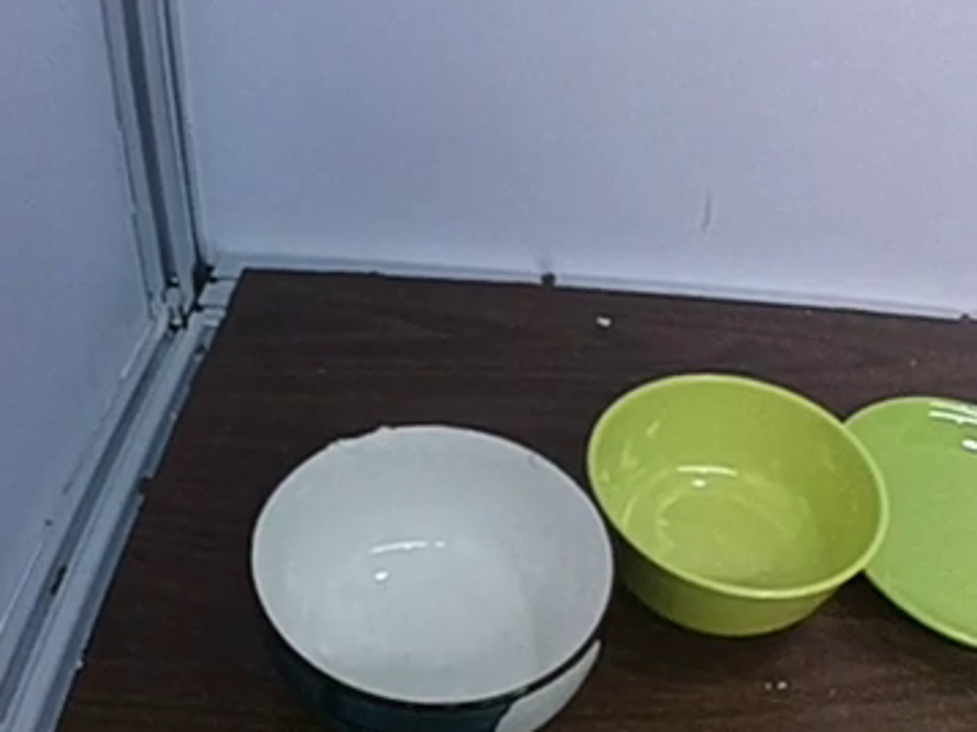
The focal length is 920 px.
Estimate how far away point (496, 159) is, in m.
0.503
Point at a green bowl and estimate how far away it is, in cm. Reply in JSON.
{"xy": [744, 499], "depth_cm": 35.8}
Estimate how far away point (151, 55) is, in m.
0.455
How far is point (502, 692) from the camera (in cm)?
23.5
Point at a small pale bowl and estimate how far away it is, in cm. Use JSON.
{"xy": [431, 559], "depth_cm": 31.9}
